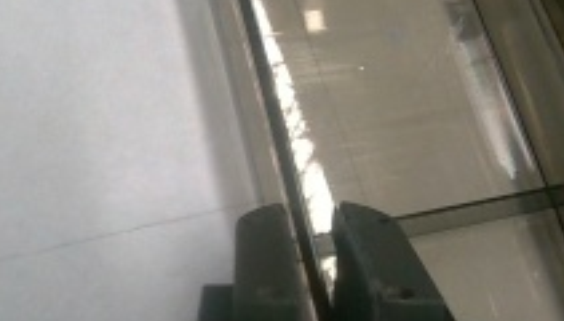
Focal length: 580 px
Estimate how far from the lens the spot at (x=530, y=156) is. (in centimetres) 12.9 cm.
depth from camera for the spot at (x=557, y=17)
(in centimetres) 14.9 cm.
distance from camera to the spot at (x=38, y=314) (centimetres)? 11.2 cm.
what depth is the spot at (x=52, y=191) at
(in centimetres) 12.3 cm.
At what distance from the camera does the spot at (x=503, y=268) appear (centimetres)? 11.5 cm.
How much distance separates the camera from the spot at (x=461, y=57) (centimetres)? 13.9 cm.
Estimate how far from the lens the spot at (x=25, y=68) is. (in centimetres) 13.3 cm.
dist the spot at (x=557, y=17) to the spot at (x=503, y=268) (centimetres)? 7.0 cm.
